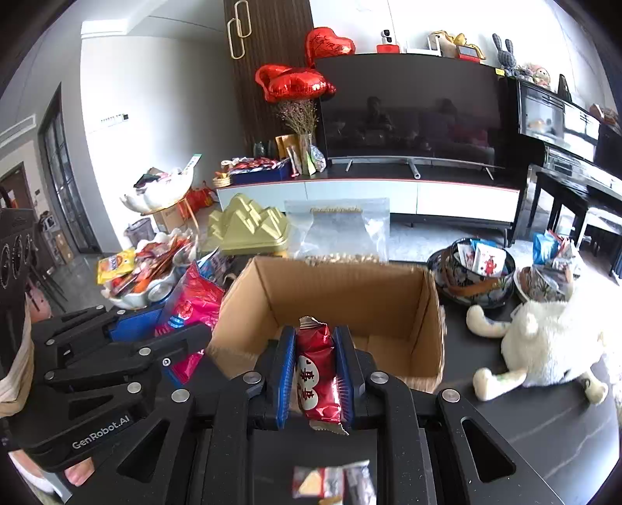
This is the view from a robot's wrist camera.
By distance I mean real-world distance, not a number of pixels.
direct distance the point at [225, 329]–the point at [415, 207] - 126.0 centimetres.
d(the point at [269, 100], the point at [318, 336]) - 168.7 centimetres.
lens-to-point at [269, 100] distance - 129.9 centimetres.
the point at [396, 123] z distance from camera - 123.4 centimetres.
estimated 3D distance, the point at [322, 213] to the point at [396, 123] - 122.5 centimetres.
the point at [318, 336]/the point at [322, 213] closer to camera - The point at [318, 336].
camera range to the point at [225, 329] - 26.4 centimetres.
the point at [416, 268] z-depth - 26.5 centimetres.
